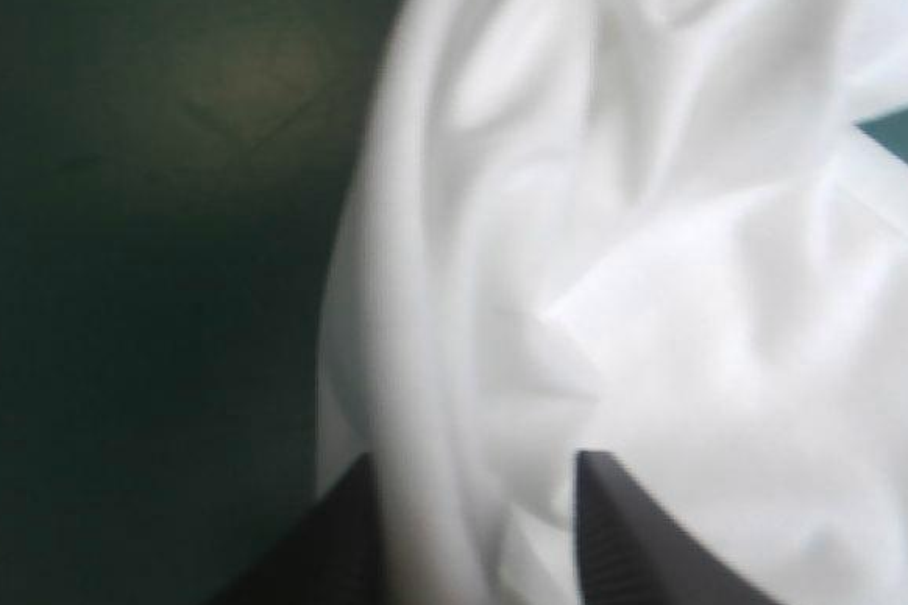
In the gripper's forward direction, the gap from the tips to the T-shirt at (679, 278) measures 7 cm.
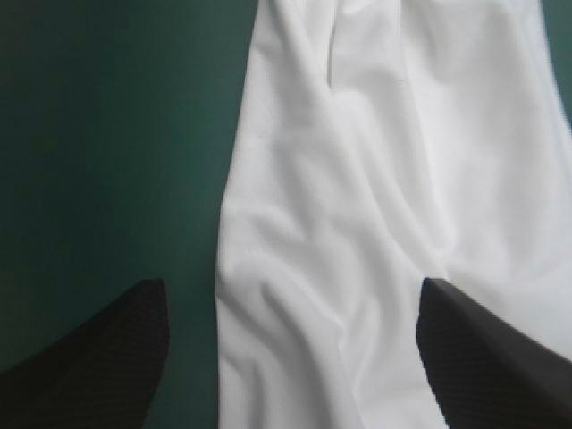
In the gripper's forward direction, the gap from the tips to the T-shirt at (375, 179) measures 12 cm.
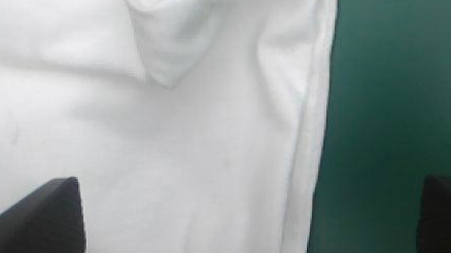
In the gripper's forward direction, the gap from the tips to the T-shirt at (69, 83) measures 9 cm.
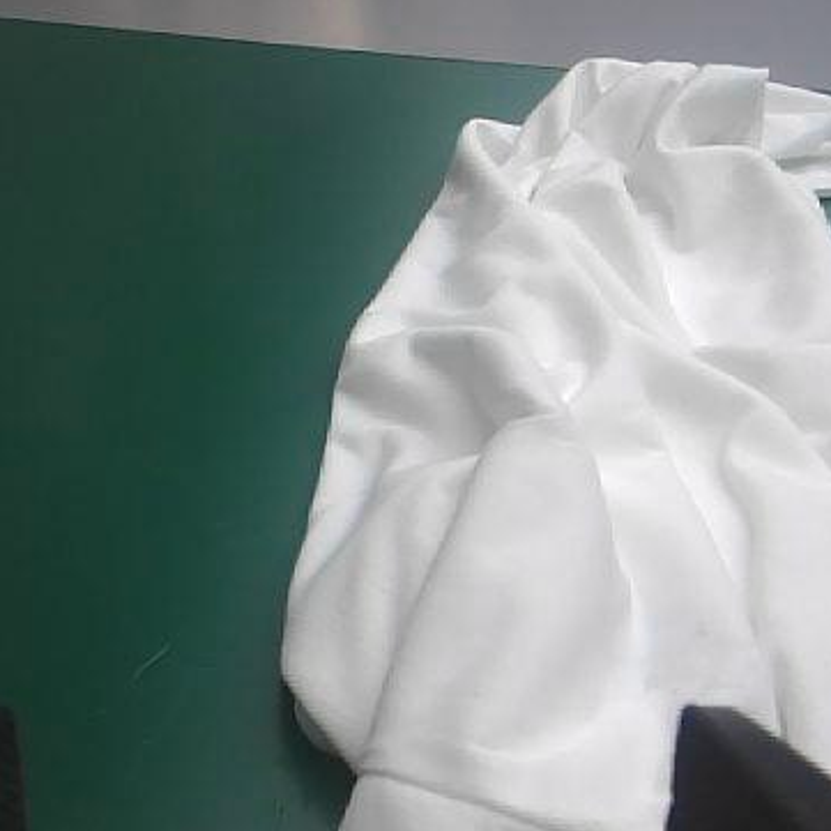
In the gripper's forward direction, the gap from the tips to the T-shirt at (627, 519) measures 18 cm.
